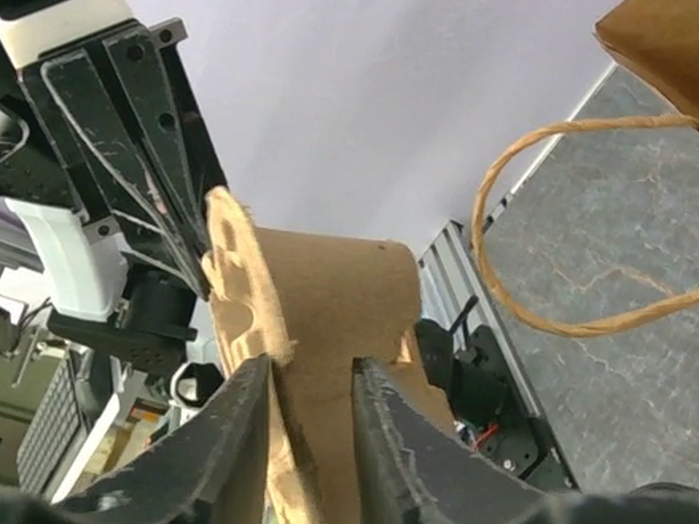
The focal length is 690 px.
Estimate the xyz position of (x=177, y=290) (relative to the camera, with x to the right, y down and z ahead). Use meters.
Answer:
(-0.163, 0.027, 0.642)

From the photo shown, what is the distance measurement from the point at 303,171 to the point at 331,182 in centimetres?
4.2

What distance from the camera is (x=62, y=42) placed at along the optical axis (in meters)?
0.31

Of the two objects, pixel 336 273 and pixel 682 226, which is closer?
pixel 336 273

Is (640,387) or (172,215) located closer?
(172,215)

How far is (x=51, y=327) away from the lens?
58.7 centimetres

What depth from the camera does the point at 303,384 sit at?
0.16m

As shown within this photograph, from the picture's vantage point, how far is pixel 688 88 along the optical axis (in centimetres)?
31.0

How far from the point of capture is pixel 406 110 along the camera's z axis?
0.88 metres

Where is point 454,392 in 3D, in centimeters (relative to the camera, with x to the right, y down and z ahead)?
(10.5, 13.2, 69.6)

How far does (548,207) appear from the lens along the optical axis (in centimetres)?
79.8

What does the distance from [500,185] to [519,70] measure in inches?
5.70

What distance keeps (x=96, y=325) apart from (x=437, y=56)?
51.1 cm

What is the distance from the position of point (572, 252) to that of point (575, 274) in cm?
2.8

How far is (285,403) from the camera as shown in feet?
0.51

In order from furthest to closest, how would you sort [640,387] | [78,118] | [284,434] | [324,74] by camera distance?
[324,74]
[640,387]
[78,118]
[284,434]

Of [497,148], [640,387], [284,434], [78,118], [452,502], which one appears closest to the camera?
[452,502]

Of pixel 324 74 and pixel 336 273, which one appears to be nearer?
pixel 336 273

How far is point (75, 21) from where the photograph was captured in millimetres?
310

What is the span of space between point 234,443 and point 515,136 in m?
0.88

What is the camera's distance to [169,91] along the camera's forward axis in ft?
1.04

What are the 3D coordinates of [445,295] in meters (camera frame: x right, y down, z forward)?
(0.125, 0.045, 0.916)

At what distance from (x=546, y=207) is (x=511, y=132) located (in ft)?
0.51
